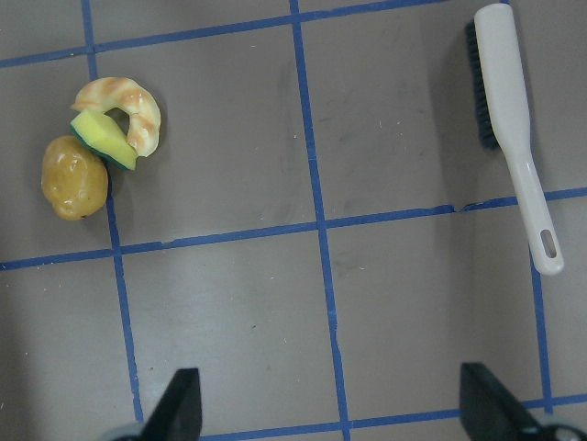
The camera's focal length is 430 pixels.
the spot at 238,210 depth (from camera) (inches) = 19.6
the spot at 286,262 distance from viewpoint (inches) = 19.6
straight-line distance the spot at 268,75 to the spot at 447,387 (inches) = 16.4
the spot at 178,316 distance from viewpoint (inches) = 19.9
